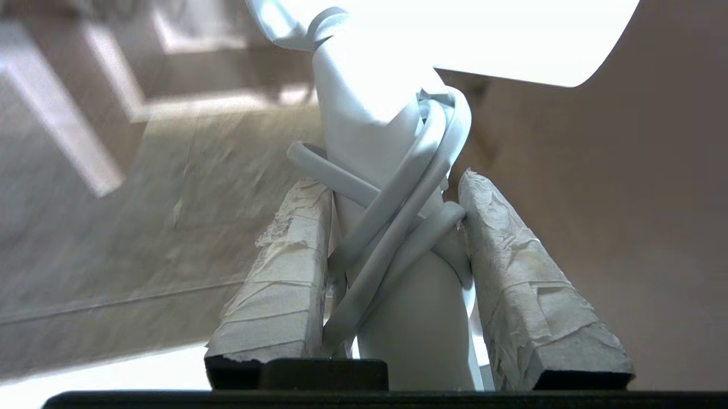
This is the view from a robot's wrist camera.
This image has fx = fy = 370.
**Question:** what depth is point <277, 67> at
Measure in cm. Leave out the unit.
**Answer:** 38.1

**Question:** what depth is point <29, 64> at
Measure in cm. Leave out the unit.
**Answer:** 25.0

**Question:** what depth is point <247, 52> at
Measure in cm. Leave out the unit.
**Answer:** 40.4

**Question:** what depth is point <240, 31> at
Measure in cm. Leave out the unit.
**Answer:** 42.2

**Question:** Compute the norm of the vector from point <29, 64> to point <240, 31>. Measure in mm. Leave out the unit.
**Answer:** 218

